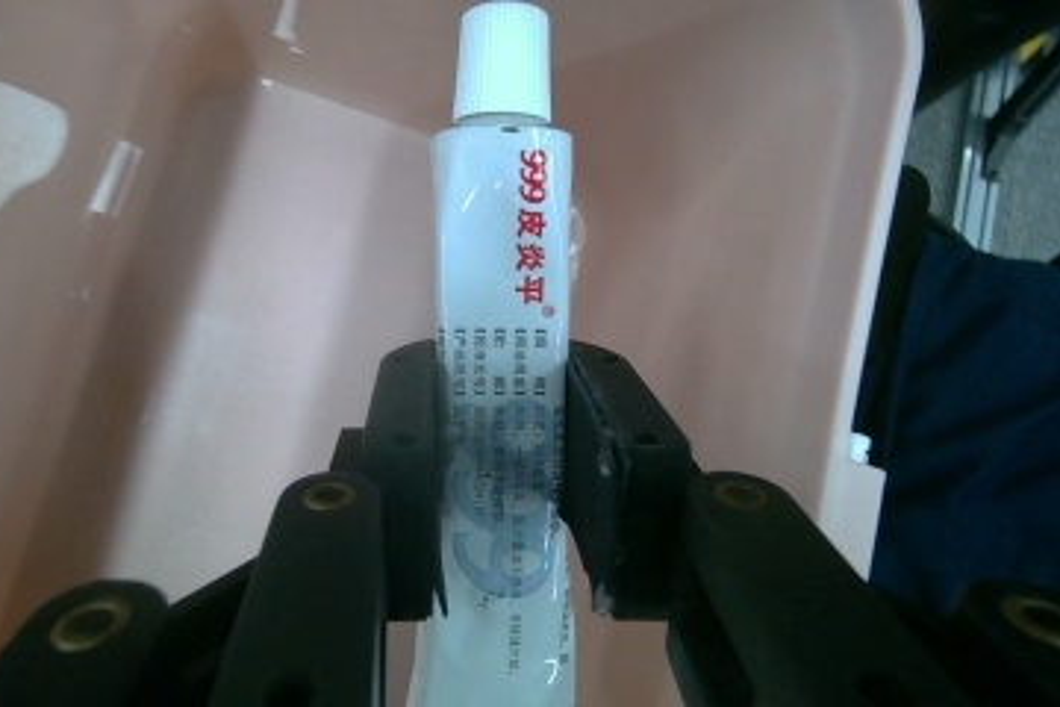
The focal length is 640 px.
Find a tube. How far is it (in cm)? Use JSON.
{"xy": [502, 296], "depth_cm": 9.6}
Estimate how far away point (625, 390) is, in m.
0.09
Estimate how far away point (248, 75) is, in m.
0.21
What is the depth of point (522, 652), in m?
0.10
